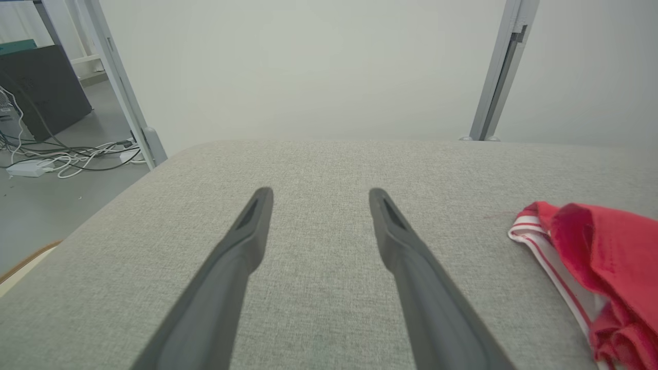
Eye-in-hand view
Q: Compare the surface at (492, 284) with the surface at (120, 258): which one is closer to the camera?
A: The surface at (492, 284).
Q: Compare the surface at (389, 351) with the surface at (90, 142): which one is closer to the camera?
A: The surface at (389, 351).
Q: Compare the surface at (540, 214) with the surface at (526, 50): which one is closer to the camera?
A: The surface at (540, 214).
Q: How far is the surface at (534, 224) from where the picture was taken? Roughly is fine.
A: 20 centimeters.
